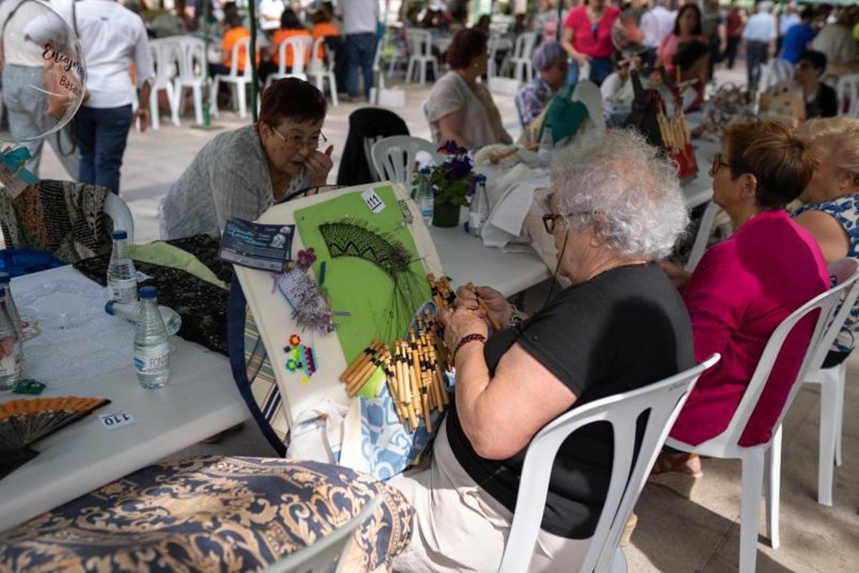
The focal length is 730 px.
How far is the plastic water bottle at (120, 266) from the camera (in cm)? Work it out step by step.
Edges: (121, 230), (121, 302)
True size ≈ 20.1 cm
Size in the image = 302 − 230 = 72 px
Depth = focal length × true size ÷ size in the image = 730 × 20.1 ÷ 72 = 203.8 cm
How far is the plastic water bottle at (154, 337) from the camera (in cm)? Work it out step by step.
Edges: (152, 286), (151, 389)
True size ≈ 22.7 cm
Size in the image = √((152 − 151)² + (389 − 286)²) = 103 px
Depth = focal length × true size ÷ size in the image = 730 × 22.7 ÷ 103 = 160.9 cm
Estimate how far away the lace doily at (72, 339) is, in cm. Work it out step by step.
Edges: (23, 342), (132, 341)
True size ≈ 27.7 cm
Size in the image = √((132 − 23)² + (342 − 341)²) = 109 px
Depth = focal length × true size ÷ size in the image = 730 × 27.7 ÷ 109 = 185.5 cm
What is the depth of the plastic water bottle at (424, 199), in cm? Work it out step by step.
Edges: (423, 167), (427, 224)
True size ≈ 22.8 cm
Size in the image = √((427 − 423)² + (224 − 167)²) = 57 px
Depth = focal length × true size ÷ size in the image = 730 × 22.8 ÷ 57 = 292.0 cm
